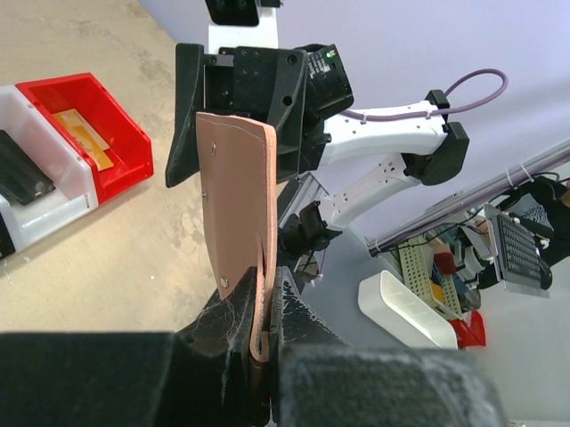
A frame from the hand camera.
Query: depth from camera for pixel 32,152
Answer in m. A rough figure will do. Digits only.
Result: 0.49
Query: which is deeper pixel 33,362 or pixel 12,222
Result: pixel 12,222
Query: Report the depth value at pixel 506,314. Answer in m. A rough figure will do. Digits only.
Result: 3.10
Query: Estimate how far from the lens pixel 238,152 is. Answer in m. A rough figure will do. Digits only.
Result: 0.14
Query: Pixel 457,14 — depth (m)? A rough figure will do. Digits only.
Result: 0.70
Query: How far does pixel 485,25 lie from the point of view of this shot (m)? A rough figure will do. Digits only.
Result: 0.69
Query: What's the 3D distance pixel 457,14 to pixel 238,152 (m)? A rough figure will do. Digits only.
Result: 0.77
